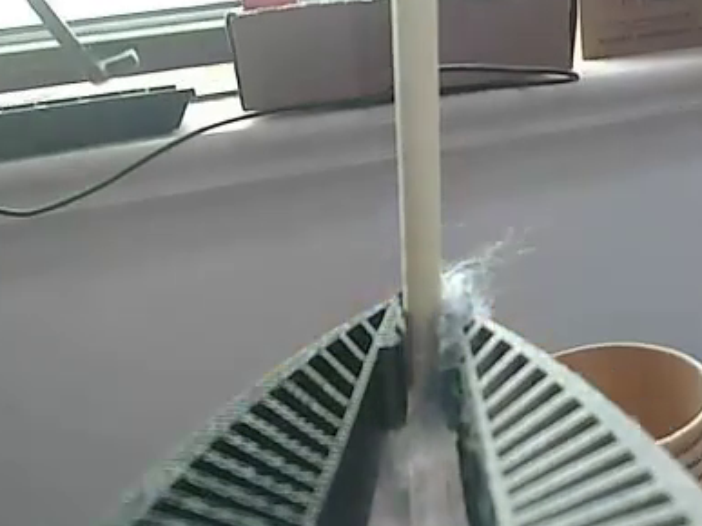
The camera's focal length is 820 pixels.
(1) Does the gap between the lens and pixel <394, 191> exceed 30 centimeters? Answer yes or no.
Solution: Yes.
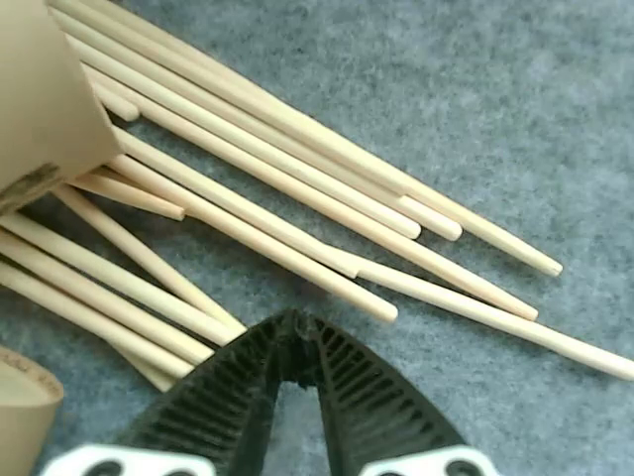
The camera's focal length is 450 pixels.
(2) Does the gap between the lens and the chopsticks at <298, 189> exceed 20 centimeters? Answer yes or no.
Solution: No.
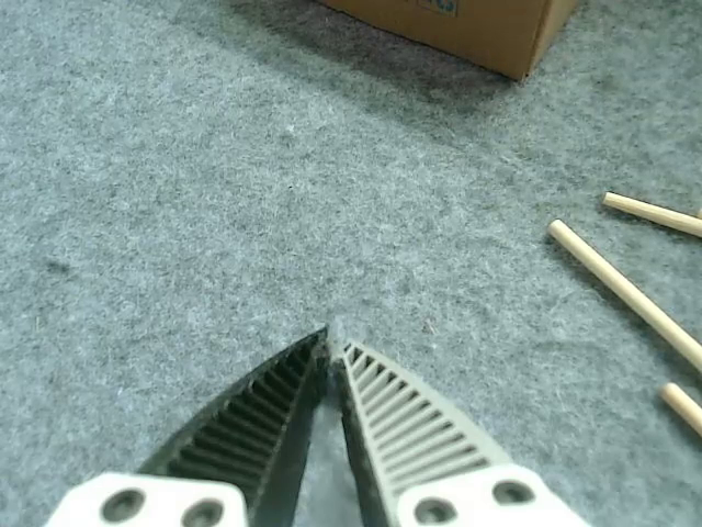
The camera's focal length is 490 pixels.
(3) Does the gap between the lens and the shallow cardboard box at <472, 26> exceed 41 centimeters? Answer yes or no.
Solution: No.
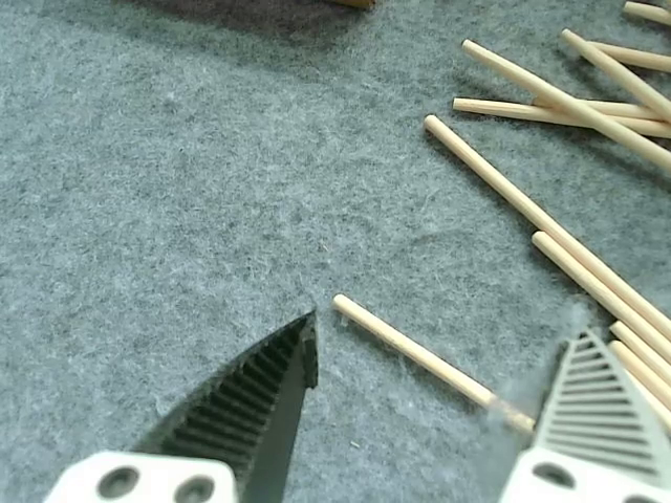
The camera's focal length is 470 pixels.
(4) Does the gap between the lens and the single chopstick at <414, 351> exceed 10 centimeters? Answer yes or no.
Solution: Yes.
